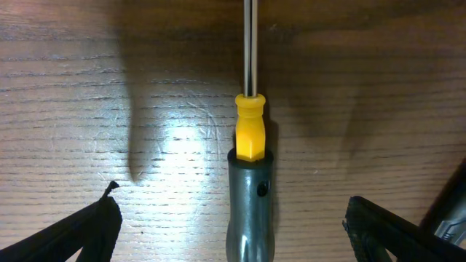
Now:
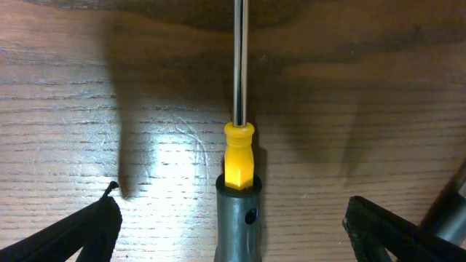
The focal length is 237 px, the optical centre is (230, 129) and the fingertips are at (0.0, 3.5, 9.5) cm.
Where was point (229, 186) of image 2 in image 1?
[241, 158]
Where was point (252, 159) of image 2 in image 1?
[263, 131]
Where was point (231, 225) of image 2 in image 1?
[243, 197]
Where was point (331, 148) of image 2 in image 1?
[343, 121]
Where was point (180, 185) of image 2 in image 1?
[192, 160]
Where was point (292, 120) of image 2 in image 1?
[303, 92]
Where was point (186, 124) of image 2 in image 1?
[196, 98]
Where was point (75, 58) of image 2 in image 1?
[86, 32]
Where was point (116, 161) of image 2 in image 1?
[129, 137]
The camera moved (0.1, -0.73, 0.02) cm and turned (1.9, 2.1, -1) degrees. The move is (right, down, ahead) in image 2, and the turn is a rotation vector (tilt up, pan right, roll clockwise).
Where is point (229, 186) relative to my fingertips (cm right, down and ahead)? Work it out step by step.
Match in image 1: (241, 158)
Lens distortion: small
Corrected for the turn = (241, 158) rotated by (-1.9, -2.1, 1) degrees = (232, 166)
Disparity in y = 166 - 186 = -20 px
Pixels from centre = 166 - 129 = 37 px
Depth = (focal length · move down - pixels from centre · move ahead) / disparity = (237 · (-0.73) - 37 · 0.02) / (-20) = (-173.01 - 0.74) / (-20) = -173.75 / (-20) = 8.7 cm
Right of the camera = (x - centre x) · depth / focal length = (229 - 230) · 8.7 / 237 = 0.0 cm
Down from the camera = (y - centre y) · depth / focal length = (186 - 129) · 8.7 / 237 = 2.1 cm
Offset = (right, down, depth) - fingertips = (0.0, 2.1, 8.7) - (0.0, 3.5, 9.5) = (0.0, -1.4, -0.8) cm
Between the fingers? maybe
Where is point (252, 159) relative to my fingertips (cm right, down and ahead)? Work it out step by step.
Match in image 1: (263, 131)
Lens distortion: small
Corrected for the turn = (263, 131) rotated by (-1.9, -2.1, 1) degrees = (254, 139)
Disparity in y = 139 - 159 = -20 px
Pixels from centre = 139 - 129 = 10 px
Depth = (focal length · move down - pixels from centre · move ahead) / disparity = (237 · (-0.73) - 10 · 0.02) / (-20) = (-173.01 - 0.2) / (-20) = -173.21 / (-20) = 8.7 cm
Right of the camera = (x - centre x) · depth / focal length = (252 - 230) · 8.7 / 237 = 0.8 cm
Down from the camera = (y - centre y) · depth / focal length = (159 - 129) · 8.7 / 237 = 1.1 cm
Offset = (right, down, depth) - fingertips = (0.8, 1.1, 8.7) - (0.0, 3.5, 9.5) = (0.8, -2.4, -0.8) cm
Between the fingers? no
